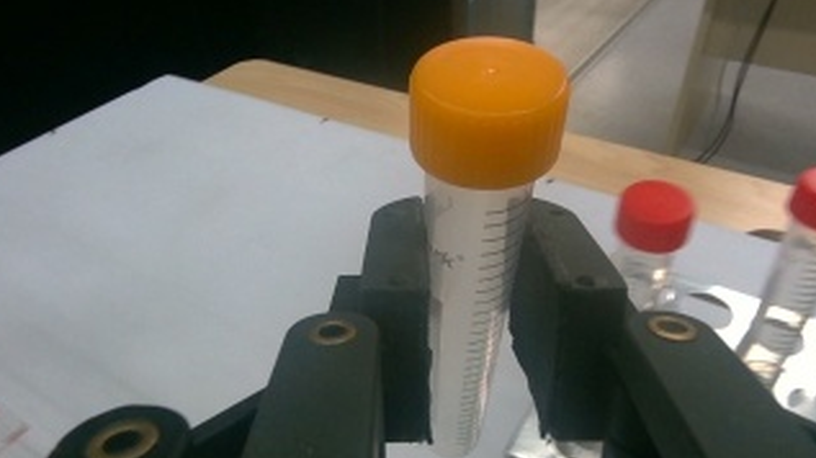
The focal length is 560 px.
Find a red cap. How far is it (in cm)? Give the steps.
Position in the image: (655, 214)
Opposite edges: (621, 205), (687, 227)
Apparent size = √((687 − 621)² + (227 − 205)²) = 70 px
Actual size ≈ 1.8 cm
Depth = focal length × actual size ÷ apparent size = 560 × 1.8 ÷ 70 = 14.4 cm
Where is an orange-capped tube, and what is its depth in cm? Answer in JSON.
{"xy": [487, 81], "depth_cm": 6.5}
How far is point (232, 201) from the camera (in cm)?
39.0
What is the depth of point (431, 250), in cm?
8.6
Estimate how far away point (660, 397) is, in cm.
6.2
